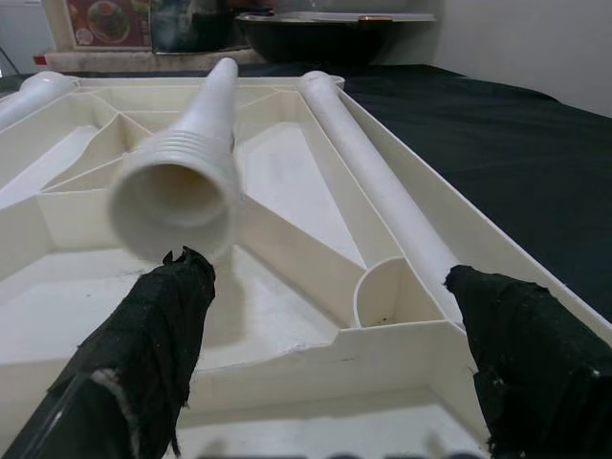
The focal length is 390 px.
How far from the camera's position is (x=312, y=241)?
0.188m

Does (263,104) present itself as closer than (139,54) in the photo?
Yes

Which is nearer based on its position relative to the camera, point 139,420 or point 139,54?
point 139,420

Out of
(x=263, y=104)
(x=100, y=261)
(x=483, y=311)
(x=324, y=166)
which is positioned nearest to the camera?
(x=483, y=311)

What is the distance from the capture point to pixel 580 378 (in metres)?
0.061

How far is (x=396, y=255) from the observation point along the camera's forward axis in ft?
0.597

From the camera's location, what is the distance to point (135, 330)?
0.064 meters

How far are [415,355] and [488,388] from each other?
0.062 m

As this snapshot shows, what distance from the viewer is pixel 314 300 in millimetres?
190

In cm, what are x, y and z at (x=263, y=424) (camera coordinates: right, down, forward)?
(-1.7, 6.8, 13.7)

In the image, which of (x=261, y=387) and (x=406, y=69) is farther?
(x=406, y=69)

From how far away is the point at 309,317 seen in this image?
18.0cm

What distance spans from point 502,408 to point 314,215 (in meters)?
0.189

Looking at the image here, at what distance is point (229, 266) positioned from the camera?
0.208 m

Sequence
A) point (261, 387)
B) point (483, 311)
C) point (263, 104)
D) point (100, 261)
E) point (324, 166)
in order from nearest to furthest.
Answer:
point (483, 311) → point (261, 387) → point (100, 261) → point (324, 166) → point (263, 104)

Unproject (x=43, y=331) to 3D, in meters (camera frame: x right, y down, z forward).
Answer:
(-0.115, 0.044, 0.167)

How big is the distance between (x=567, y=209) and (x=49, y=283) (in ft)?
1.058

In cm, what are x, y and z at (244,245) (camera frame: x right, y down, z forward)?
(-3.8, 0.9, 22.4)

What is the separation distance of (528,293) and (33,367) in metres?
0.133

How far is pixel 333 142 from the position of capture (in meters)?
0.314

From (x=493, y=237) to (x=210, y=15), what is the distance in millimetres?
970

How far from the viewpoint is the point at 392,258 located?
165mm
